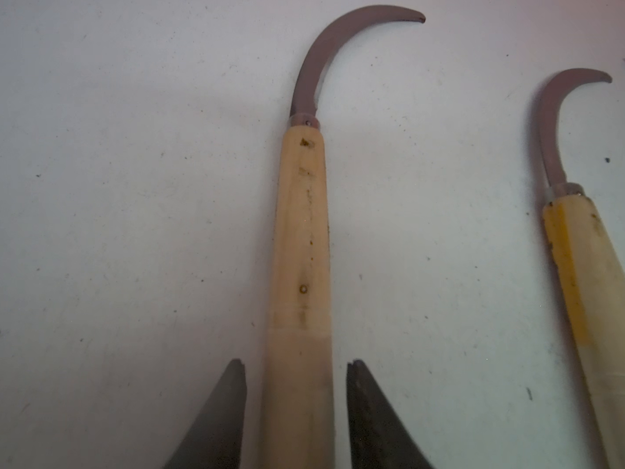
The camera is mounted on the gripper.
For the pale wooden handle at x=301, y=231, give the up-or-down offset from the gripper's boresight in the wrist image.
(1) up 3.0 cm (2) down 3.0 cm
1
How far does the arm still need to advance before the fingertips are even with the pale wooden handle?
(1) 20.5 cm (2) 6.1 cm (3) 11.2 cm (4) 3.3 cm
4
teleop check: sideways distance from claw to the pale wooden handle?
right 0.3 cm
